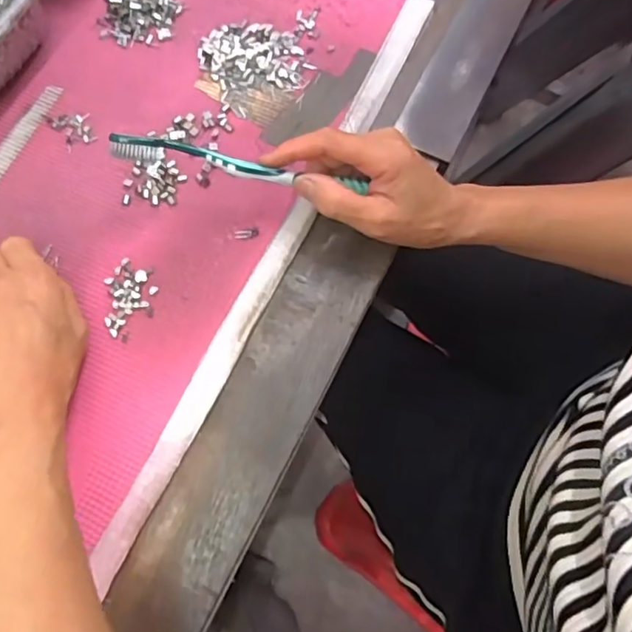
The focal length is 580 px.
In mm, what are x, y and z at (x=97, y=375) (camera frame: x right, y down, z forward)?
(-144, 38, 374)

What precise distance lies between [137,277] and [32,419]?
12.7cm

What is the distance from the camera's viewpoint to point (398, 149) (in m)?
0.36

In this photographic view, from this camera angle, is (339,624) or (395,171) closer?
(395,171)

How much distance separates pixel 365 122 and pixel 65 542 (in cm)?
33.9

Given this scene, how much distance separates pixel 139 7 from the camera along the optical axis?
43.5 cm

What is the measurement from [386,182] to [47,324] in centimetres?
22.2

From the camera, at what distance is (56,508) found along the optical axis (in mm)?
277

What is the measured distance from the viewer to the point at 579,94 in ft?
2.21

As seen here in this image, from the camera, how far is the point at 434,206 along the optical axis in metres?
0.38

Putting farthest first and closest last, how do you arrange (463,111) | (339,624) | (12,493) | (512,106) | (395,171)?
(512,106)
(339,624)
(463,111)
(395,171)
(12,493)

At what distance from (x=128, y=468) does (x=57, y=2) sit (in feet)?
1.25

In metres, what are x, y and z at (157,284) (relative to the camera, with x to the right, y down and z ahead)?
(-0.110, -0.022, 0.391)

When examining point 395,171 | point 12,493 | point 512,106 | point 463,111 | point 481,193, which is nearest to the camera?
point 12,493

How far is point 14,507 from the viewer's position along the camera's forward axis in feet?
0.88

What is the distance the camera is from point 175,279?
395mm

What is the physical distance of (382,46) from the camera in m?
0.45

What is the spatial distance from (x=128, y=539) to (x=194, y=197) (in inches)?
8.88

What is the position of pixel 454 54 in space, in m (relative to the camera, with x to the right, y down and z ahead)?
(0.110, -0.212, 0.464)

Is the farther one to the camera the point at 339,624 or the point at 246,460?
the point at 339,624

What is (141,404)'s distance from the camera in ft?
1.23

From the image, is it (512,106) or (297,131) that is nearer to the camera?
(297,131)

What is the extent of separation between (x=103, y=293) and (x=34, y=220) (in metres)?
0.08
